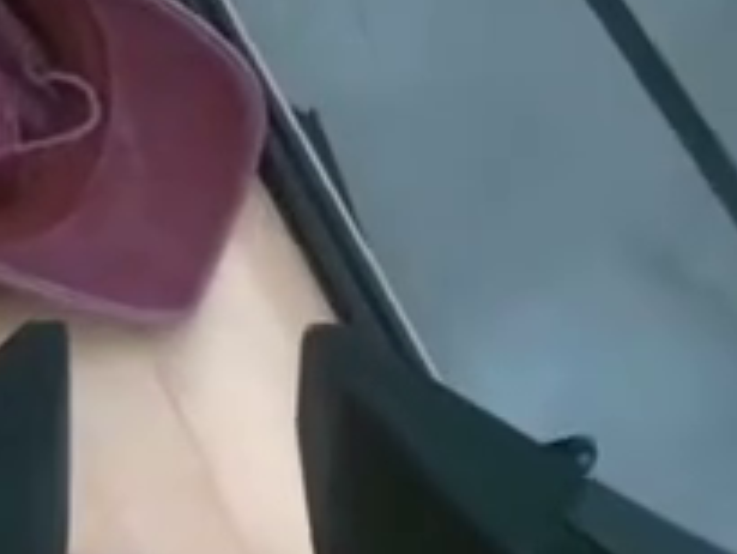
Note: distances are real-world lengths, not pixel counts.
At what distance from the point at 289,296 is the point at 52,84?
15.6cm

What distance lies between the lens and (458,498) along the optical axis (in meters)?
0.078

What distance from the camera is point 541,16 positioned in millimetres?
1932

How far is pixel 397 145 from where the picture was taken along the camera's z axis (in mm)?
1711

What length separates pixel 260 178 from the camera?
592 millimetres

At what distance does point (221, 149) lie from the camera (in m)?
0.556

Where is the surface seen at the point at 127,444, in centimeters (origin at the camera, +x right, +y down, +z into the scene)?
(-10.8, 7.5, 51.9)

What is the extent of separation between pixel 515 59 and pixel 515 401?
542mm

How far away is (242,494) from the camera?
21.19 inches

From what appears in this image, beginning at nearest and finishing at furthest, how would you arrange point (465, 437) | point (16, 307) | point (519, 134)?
point (465, 437) → point (16, 307) → point (519, 134)

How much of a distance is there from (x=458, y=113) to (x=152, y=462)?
4.341ft

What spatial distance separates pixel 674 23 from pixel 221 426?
169.5 centimetres

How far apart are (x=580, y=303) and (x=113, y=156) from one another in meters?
1.308

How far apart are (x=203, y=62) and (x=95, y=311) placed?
0.414 feet

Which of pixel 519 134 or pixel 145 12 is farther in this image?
pixel 519 134

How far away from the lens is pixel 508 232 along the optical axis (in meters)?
1.756

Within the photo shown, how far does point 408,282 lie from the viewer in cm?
164.4

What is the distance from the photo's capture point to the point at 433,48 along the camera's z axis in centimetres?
180.5

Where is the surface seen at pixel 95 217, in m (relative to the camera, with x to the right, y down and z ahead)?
(-0.127, -0.027, 0.533)

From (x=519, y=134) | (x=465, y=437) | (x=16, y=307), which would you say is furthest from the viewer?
(x=519, y=134)

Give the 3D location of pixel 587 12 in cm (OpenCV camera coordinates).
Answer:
(33.9, -42.7, 198.2)
